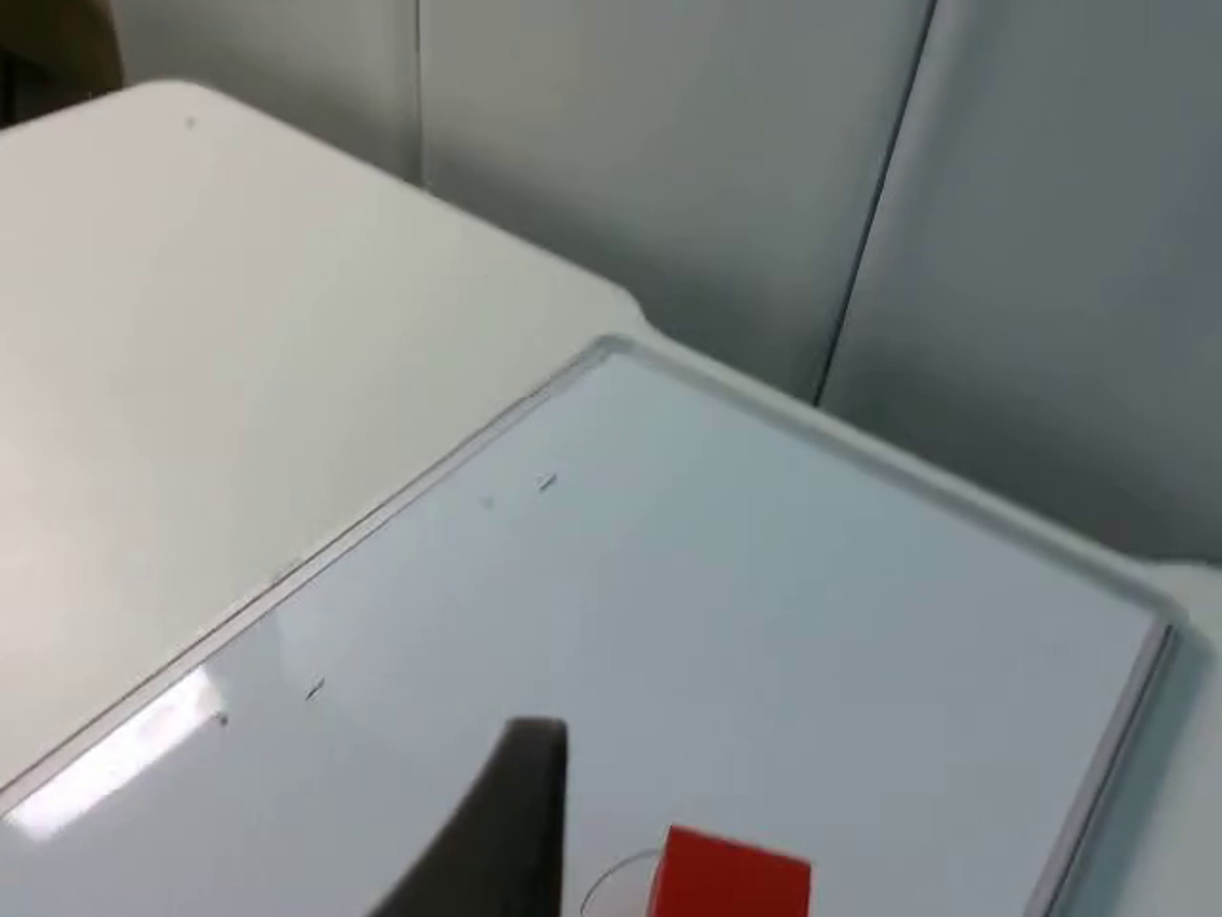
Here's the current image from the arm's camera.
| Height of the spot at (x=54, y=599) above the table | 0 inches |
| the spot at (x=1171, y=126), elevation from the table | 9 inches |
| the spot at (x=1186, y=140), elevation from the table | 8 inches |
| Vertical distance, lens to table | 17 inches |
